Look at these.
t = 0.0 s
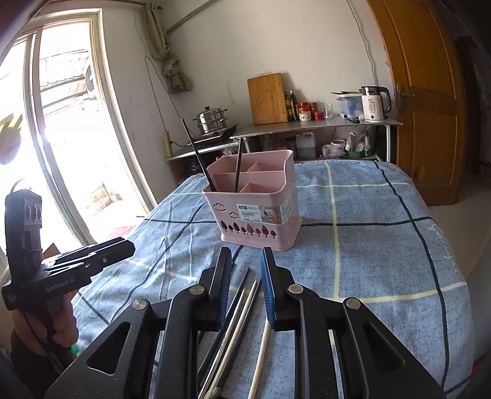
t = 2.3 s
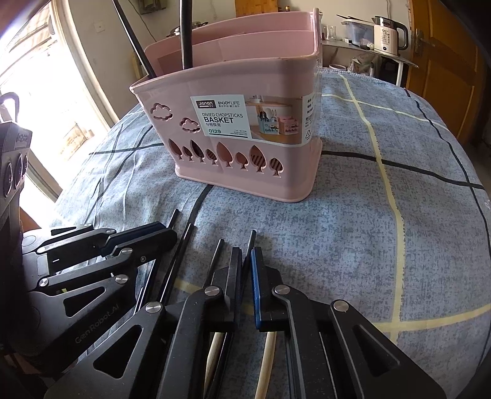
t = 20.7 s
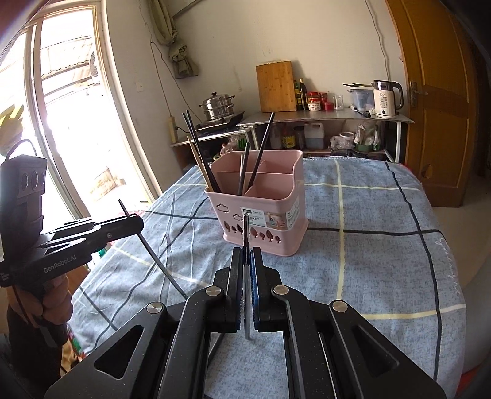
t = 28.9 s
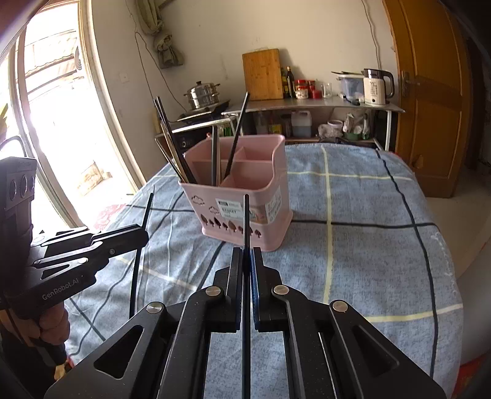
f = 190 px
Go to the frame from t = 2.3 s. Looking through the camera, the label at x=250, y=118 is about 0.10 metres away.
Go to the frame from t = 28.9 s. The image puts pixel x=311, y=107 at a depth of 0.95 metres.
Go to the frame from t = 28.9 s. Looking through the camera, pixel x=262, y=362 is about 0.15 metres away.
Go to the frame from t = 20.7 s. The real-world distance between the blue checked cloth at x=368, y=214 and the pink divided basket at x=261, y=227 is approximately 0.21 metres.
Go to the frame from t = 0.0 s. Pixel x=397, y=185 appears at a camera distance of 0.34 metres.
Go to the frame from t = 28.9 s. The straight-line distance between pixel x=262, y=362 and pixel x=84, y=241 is 0.21 metres.
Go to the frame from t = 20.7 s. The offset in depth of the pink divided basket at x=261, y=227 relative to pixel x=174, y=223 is -0.15 metres.
